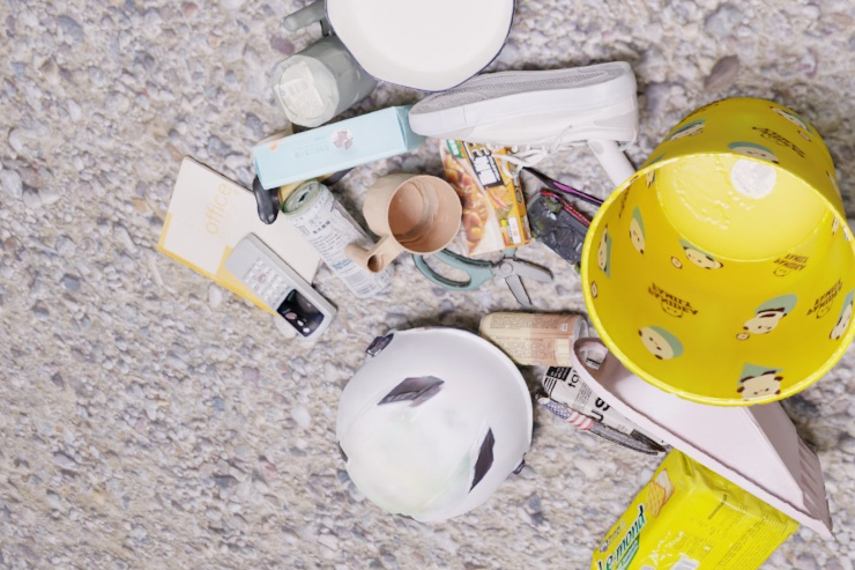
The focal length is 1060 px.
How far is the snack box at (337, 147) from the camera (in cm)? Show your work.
Opposite edges: (254, 170), (410, 127)
Physical span ≈ 17.5 cm
Apparent span = √((410 − 254)² + (170 − 127)²) = 162 px
Distance from the camera = focal length × physical span / apparent span = 1060 × 17.5 / 162 = 114.5 cm
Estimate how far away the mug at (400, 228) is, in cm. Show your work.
Opposite edges: (347, 255), (457, 193)
Physical span ≈ 13.7 cm
Apparent span = √((457 − 347)² + (255 − 193)²) = 126 px
Distance from the camera = focal length × physical span / apparent span = 1060 × 13.7 / 126 = 115.3 cm
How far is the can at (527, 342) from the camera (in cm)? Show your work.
Opposite edges: (478, 326), (590, 330)
Physical span ≈ 12.7 cm
Apparent span = √((590 − 478)² + (330 − 326)²) = 112 px
Distance from the camera = focal length × physical span / apparent span = 1060 × 12.7 / 112 = 120.2 cm
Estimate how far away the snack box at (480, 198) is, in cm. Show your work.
Opposite edges: (472, 143), (496, 252)
Physical span ≈ 12.1 cm
Apparent span = √((496 − 472)² + (252 − 143)²) = 112 px
Distance from the camera = focal length × physical span / apparent span = 1060 × 12.1 / 112 = 114.5 cm
